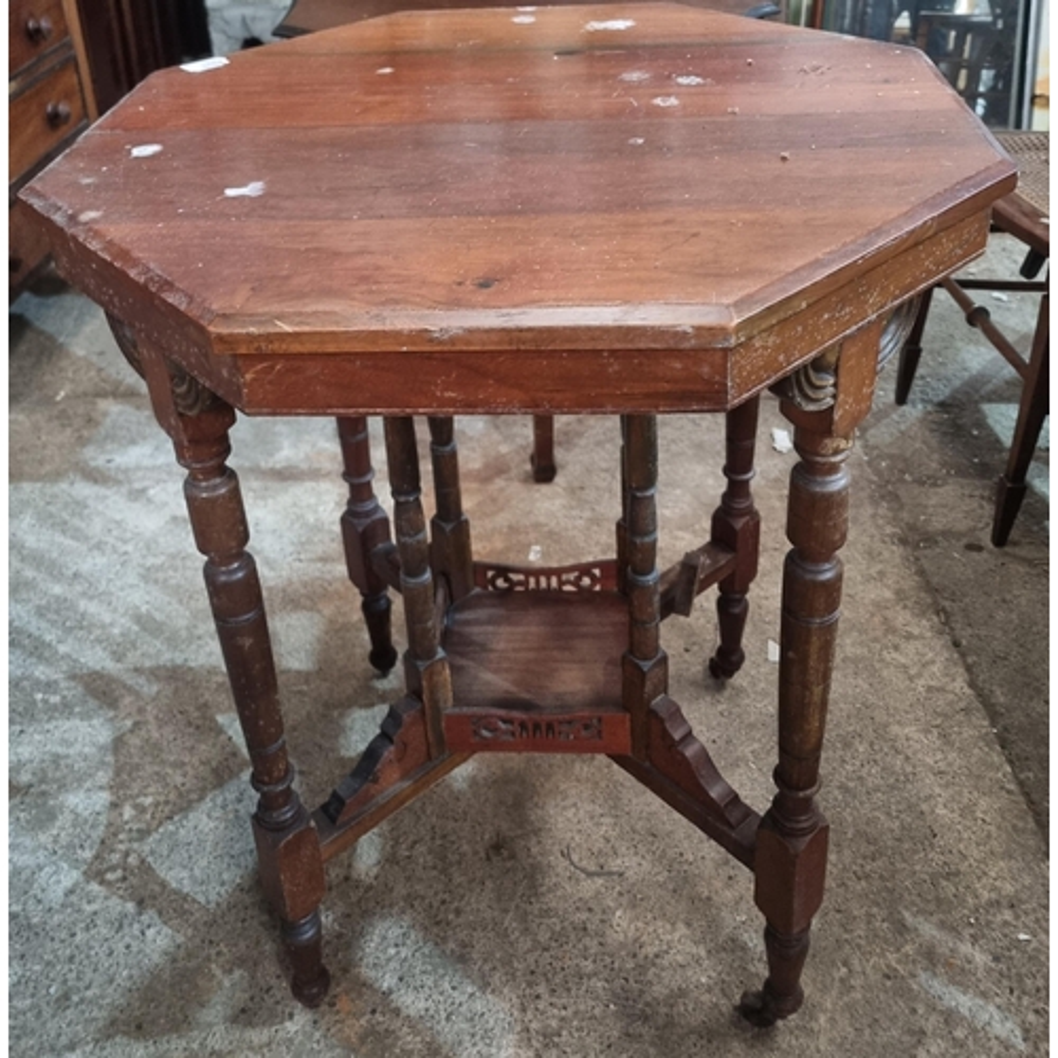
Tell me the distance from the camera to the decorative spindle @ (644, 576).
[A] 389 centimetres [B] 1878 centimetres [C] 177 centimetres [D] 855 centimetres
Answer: [C]
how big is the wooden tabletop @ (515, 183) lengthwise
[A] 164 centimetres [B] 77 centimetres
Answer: [B]
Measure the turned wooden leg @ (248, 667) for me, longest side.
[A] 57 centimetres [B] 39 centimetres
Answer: [A]
